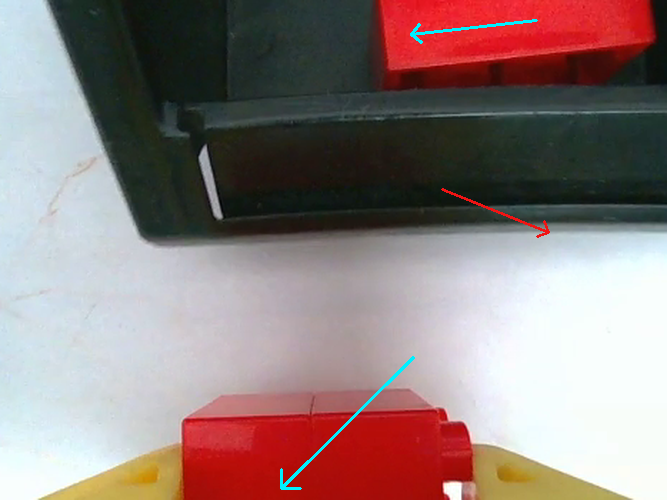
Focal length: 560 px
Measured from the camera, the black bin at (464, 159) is 0.10 m away.
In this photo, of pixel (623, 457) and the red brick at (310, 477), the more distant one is pixel (623, 457).
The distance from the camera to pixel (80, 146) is 0.13 m.
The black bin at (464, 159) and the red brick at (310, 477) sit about 0.06 m from each other.
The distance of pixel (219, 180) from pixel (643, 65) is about 0.10 m.
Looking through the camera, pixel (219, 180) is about 0.10 m away.
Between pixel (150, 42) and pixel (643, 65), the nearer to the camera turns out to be pixel (150, 42).
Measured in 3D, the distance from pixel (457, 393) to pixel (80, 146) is 0.11 m.
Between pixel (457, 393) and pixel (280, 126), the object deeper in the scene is pixel (457, 393).
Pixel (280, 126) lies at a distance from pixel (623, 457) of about 0.11 m.
